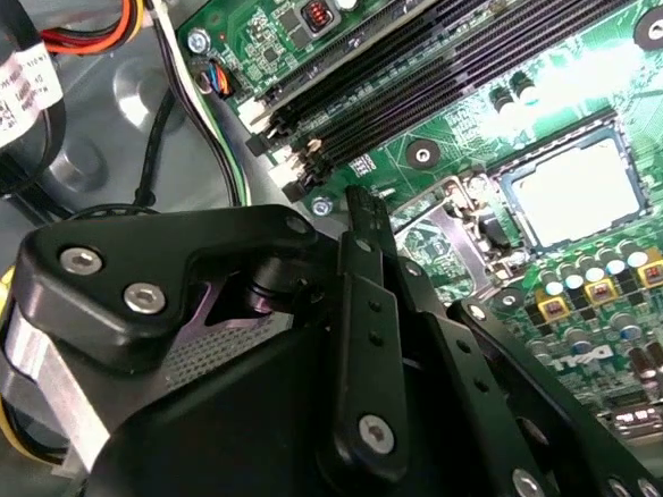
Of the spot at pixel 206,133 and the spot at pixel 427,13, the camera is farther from the spot at pixel 206,133.
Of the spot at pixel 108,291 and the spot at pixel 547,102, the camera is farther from the spot at pixel 547,102.
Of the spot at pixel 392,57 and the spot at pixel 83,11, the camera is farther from the spot at pixel 392,57.
